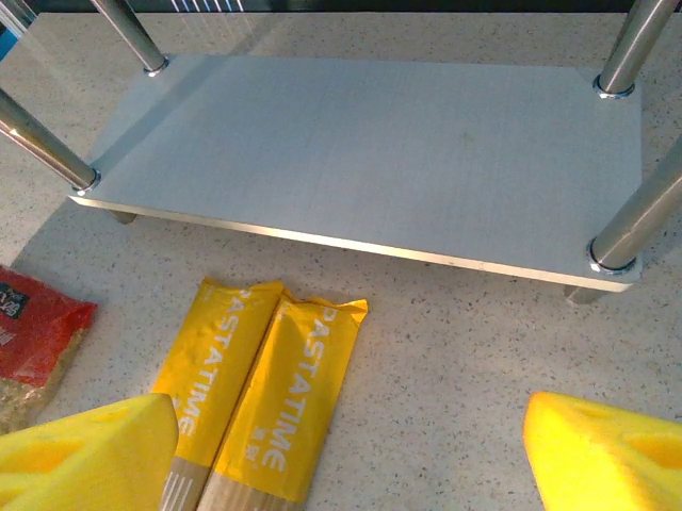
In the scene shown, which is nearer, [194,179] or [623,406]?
[623,406]

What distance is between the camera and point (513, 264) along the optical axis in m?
0.294

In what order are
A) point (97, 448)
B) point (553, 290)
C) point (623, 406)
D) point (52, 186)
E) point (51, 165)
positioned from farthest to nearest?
1. point (52, 186)
2. point (51, 165)
3. point (553, 290)
4. point (623, 406)
5. point (97, 448)

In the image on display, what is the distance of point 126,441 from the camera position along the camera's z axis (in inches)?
2.89

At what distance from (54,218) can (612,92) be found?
0.583 m

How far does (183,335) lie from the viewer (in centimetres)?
36.3

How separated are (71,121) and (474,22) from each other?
1.753 ft

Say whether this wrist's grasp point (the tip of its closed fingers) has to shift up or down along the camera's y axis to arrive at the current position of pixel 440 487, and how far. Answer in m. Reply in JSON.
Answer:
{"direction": "down", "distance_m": 0.129}

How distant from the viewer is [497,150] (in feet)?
1.101

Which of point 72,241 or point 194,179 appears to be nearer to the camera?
point 194,179

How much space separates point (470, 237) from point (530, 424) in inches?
9.04

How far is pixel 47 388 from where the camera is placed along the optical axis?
0.372 metres

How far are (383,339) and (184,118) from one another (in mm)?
293

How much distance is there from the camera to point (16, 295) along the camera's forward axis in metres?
0.408

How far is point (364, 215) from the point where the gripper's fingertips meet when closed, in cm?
25.0

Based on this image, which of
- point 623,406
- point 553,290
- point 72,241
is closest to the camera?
point 623,406

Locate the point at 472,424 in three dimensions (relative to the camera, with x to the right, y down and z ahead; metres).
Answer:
(0.098, 0.124, 0.312)

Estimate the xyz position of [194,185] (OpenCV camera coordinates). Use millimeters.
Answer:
(-135, -68, 379)

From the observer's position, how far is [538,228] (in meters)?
0.301

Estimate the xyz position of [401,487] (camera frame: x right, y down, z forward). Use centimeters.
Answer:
(4.3, 16.6, 30.3)

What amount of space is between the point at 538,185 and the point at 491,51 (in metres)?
0.238

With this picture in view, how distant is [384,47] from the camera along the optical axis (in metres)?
0.506

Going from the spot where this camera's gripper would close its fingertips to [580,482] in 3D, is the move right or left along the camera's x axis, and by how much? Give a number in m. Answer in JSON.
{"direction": "right", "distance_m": 0.041}

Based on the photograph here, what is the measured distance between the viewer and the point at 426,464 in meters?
0.306

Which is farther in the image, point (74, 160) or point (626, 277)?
point (74, 160)

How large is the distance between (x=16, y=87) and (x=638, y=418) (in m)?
0.812

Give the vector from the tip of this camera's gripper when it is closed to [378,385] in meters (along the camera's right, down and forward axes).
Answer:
(0.028, 0.067, 0.243)
